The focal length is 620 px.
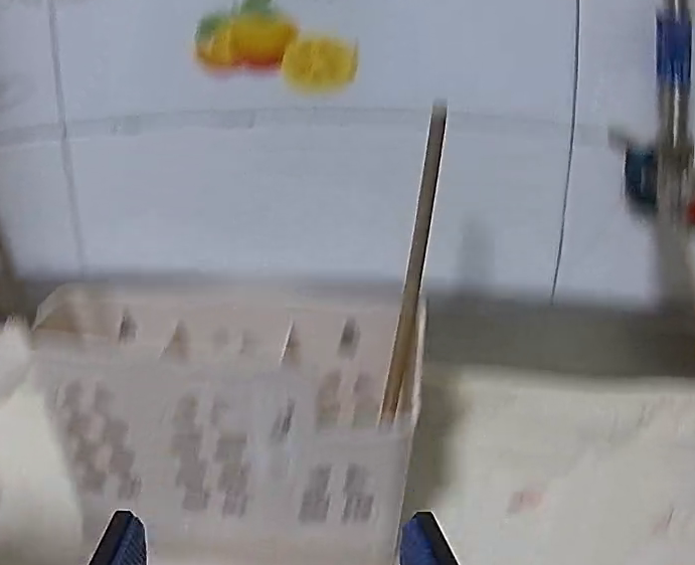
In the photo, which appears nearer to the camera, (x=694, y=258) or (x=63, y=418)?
(x=63, y=418)

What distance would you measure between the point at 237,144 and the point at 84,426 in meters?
0.196

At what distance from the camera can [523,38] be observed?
33.8 cm

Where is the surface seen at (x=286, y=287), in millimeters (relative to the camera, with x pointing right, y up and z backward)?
(-41, -3, -414)

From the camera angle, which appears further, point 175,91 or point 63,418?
point 175,91

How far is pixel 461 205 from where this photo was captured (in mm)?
384

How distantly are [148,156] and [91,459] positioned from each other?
7.84 inches

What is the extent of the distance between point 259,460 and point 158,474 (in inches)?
2.20

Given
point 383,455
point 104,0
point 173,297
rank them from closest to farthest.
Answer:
point 383,455 < point 173,297 < point 104,0

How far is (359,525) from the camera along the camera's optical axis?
0.300m

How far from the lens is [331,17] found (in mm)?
345

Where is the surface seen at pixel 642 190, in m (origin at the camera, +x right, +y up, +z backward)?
(0.185, 0.062, -0.356)

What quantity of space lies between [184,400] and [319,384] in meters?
0.062

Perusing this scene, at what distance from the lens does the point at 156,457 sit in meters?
0.285

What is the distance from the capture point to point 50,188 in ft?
1.313

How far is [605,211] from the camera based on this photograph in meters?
0.374

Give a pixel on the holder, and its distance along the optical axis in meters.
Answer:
[230, 432], 0.273 meters

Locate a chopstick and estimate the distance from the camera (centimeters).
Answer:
(416, 261), 30.2 centimeters

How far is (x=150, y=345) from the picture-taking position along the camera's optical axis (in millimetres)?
328
